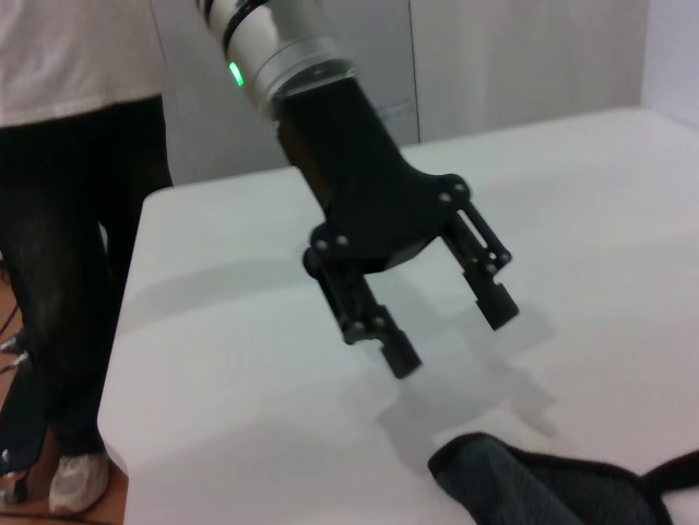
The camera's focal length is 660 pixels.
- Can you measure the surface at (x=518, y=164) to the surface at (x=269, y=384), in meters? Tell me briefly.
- The estimated distance from the surface at (x=269, y=384) to the surface at (x=518, y=164) is 0.393m.
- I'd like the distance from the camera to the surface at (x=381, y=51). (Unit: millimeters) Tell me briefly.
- Looking through the camera, the surface at (x=381, y=51) is about 2002mm away.
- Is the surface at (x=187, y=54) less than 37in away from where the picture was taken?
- no
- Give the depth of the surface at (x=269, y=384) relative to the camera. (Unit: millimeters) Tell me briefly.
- The depth of the surface at (x=269, y=384) is 411mm.
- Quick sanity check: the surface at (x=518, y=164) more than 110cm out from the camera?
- no
